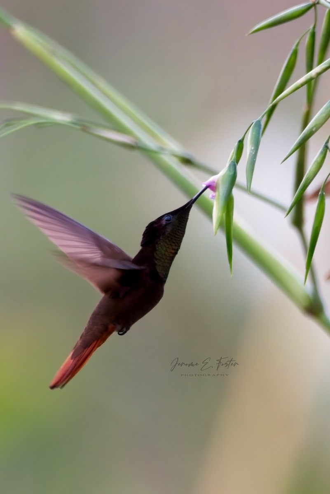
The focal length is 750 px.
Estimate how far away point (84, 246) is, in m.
0.256
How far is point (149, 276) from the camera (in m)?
0.254
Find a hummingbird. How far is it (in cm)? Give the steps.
Location: (111, 272)
Opposite edges: (62, 386), (206, 186)
Size in the image = √((206 − 62)² + (386 − 186)²) = 246 px
Real size ≈ 8.3 cm
Depth = focal length × real size / size in the image = 750 × 8.3 / 246 = 25.3 cm
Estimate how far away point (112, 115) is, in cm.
30.1
